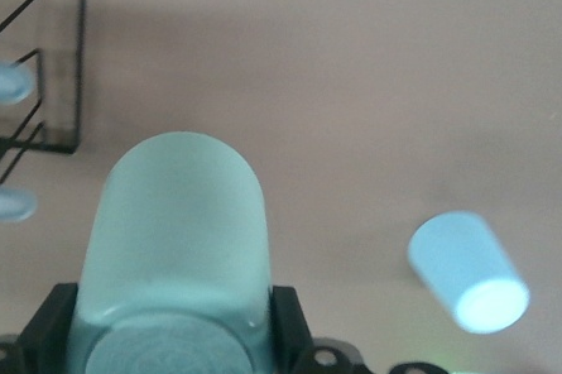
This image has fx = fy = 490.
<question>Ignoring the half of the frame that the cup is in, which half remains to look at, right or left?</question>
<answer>left</answer>
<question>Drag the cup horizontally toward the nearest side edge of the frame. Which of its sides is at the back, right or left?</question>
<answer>left</answer>
